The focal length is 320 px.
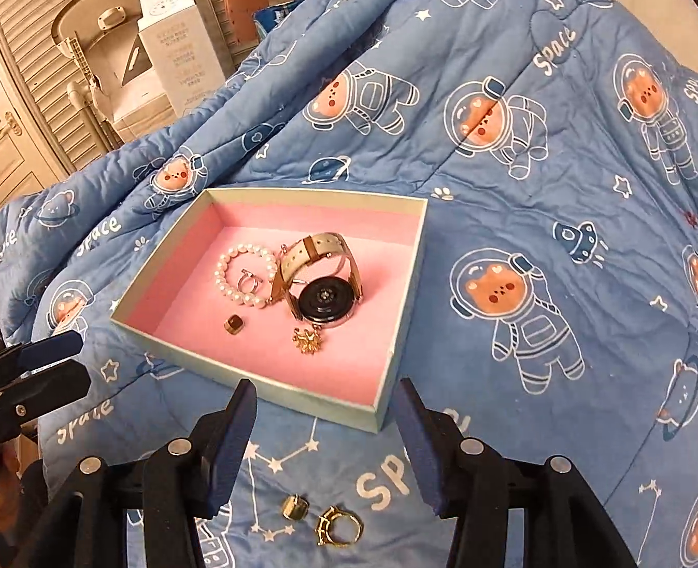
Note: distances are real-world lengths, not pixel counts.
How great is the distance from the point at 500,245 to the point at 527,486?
0.687 feet

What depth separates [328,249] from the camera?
180 millimetres

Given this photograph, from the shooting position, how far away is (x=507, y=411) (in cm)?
16.0

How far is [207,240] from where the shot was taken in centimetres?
28.1

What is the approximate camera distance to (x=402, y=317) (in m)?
0.163

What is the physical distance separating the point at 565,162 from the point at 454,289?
0.181 meters

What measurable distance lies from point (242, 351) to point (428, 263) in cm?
15.1

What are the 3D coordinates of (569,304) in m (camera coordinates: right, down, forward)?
(0.163, 0.013, 0.194)

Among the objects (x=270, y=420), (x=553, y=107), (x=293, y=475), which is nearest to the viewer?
(x=293, y=475)

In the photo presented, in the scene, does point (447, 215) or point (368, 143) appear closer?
point (447, 215)

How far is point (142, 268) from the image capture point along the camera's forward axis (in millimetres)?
210

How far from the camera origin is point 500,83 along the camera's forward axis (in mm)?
223

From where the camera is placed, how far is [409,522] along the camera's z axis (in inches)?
5.19

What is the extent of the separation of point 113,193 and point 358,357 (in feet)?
1.096

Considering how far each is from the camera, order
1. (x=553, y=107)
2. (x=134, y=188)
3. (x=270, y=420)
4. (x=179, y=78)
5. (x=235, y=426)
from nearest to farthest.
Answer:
(x=235, y=426)
(x=270, y=420)
(x=553, y=107)
(x=134, y=188)
(x=179, y=78)

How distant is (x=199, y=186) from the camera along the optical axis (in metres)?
0.323

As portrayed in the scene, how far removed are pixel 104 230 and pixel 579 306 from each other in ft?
1.528

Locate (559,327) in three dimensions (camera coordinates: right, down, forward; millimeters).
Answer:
(147, 27, 184)

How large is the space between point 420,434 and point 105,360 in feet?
0.869

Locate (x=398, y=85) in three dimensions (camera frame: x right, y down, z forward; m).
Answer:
(0.048, -0.180, 0.247)

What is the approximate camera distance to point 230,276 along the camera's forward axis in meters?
0.257

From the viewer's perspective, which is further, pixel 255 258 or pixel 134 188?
pixel 134 188
